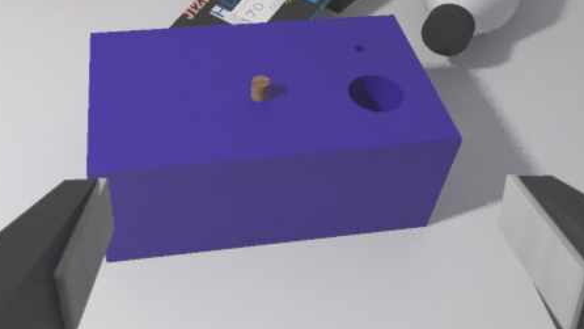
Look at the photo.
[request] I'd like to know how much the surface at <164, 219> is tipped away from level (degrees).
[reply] 90
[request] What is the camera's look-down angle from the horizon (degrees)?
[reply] 48
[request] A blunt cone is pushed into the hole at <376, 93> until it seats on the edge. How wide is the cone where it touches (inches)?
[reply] 1
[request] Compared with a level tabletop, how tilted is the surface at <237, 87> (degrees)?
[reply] 0
